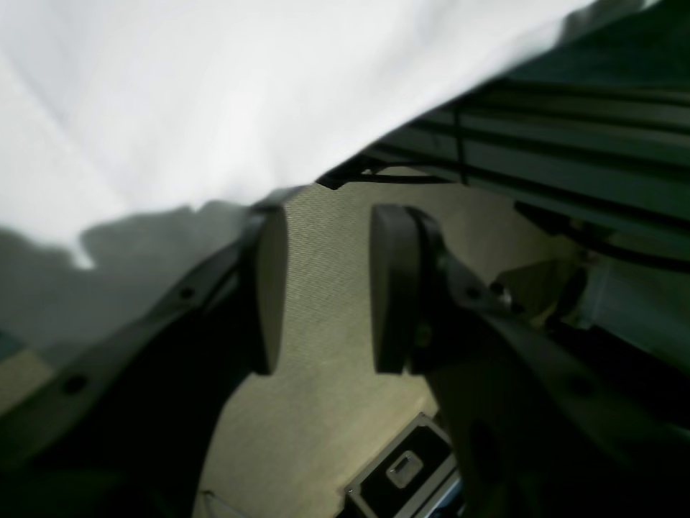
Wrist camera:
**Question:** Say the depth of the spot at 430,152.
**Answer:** 32.3 cm

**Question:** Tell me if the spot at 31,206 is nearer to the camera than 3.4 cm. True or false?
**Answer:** False

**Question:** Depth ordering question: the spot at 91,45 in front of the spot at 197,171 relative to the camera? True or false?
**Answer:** True

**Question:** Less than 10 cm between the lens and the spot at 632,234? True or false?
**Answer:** False

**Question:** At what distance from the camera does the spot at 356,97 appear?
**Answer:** 12.0 cm

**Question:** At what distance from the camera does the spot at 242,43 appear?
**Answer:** 9.5 cm

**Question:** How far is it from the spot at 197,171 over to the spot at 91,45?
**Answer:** 3.4 cm

